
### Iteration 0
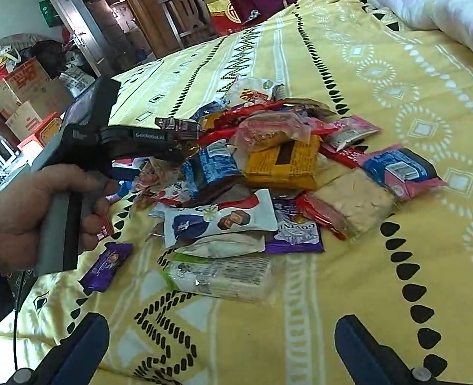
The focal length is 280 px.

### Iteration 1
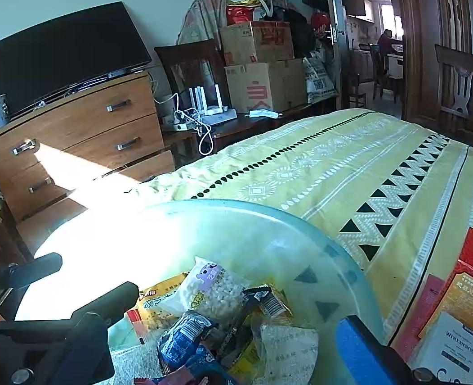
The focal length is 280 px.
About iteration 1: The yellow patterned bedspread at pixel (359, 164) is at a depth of 67 centimetres.
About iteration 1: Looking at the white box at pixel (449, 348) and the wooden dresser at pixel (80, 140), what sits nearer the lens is the white box.
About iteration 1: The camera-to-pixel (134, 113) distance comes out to 109 centimetres.
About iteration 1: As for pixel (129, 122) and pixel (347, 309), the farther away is pixel (129, 122).
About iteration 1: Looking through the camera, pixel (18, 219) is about 85 centimetres away.
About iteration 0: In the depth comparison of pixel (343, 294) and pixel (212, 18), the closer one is pixel (343, 294).
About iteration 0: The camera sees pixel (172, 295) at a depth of 22 centimetres.
